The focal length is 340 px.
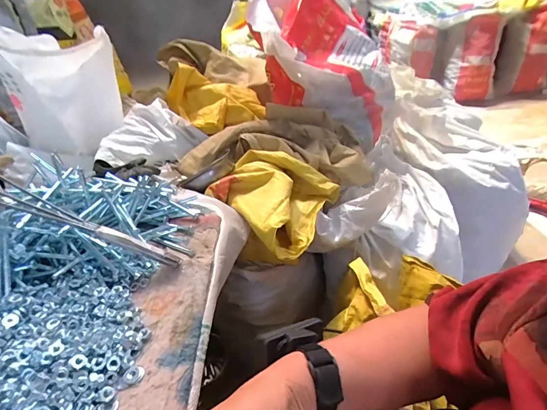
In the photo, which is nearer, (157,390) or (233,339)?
(157,390)

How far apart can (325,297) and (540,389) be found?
2.105 ft

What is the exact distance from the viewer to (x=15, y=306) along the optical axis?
398 millimetres

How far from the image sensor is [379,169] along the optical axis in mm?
831

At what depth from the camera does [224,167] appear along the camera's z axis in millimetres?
659

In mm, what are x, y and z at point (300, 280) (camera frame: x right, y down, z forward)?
(63, 178, 797)

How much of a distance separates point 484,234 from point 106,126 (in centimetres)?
126.6

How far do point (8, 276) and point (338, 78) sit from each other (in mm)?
696

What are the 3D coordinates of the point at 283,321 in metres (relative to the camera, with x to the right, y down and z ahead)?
(0.023, 0.275, 0.797)

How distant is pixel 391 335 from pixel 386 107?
2.607 ft

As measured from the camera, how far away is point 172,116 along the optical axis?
0.873m

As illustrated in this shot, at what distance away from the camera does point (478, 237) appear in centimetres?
103.7

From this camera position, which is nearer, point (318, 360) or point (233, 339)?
point (318, 360)

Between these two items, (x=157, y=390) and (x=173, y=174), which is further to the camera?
(x=173, y=174)

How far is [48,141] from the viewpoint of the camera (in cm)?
115.5

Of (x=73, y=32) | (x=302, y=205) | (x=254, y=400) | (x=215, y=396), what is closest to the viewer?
(x=254, y=400)

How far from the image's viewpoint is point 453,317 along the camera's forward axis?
1.036ft

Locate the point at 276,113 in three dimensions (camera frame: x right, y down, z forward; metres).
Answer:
(0.008, -0.210, 0.778)

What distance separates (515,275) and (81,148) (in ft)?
3.926

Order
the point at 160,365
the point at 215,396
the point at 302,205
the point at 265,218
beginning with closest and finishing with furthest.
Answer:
the point at 160,365 < the point at 265,218 < the point at 302,205 < the point at 215,396

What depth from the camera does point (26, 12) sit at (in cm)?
184.4

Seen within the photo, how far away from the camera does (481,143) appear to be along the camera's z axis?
1.057 meters

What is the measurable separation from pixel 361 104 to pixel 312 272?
0.433 metres
